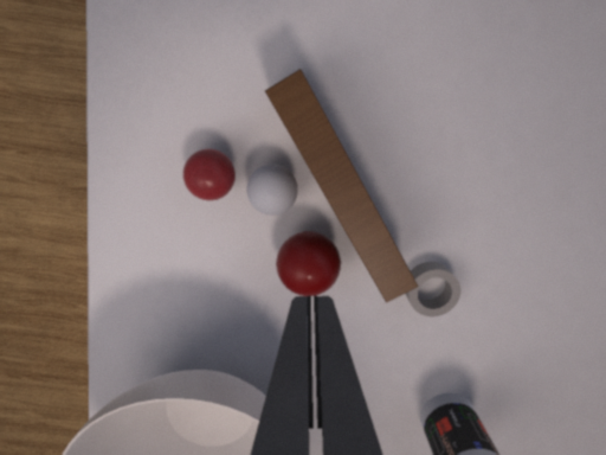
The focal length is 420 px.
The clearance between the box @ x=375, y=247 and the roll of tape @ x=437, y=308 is 17 mm.
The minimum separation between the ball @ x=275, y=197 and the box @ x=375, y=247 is 17 mm.
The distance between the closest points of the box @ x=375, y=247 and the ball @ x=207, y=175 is 55 mm.
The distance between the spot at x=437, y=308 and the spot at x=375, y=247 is 114 mm.
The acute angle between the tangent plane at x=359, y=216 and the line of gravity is 90°.
